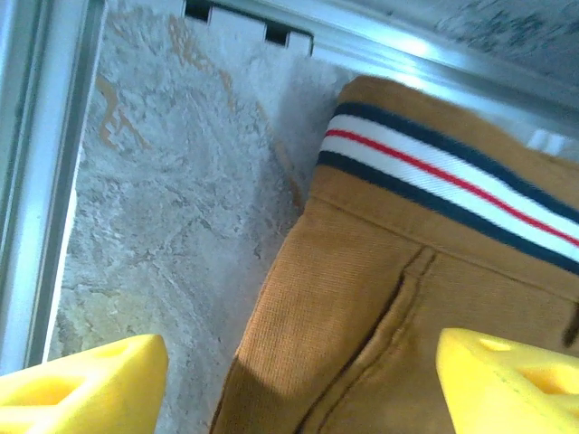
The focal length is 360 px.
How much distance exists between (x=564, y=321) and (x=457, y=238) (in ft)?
0.20

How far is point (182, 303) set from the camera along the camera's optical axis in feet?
0.35

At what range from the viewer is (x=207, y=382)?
109 millimetres

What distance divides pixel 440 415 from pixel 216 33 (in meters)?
0.14

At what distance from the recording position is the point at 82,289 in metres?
0.10

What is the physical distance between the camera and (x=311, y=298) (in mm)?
101

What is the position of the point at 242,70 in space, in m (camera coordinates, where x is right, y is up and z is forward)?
(-0.017, 0.047, 0.113)

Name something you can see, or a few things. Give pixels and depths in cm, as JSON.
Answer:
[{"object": "trousers", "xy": [362, 298], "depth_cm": 10.3}, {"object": "striped waistband", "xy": [434, 176], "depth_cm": 11.0}]

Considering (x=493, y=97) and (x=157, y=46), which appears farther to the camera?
(x=493, y=97)

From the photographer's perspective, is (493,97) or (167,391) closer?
(167,391)

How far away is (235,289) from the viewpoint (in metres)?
0.11

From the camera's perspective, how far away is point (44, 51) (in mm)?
100

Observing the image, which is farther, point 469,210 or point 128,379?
point 469,210

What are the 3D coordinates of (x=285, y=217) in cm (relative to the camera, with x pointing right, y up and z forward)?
(-0.3, 0.0, 11.7)

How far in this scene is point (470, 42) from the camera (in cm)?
19.5

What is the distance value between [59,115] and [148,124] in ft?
0.08

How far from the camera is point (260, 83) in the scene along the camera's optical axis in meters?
0.12

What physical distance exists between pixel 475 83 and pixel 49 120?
0.675 ft
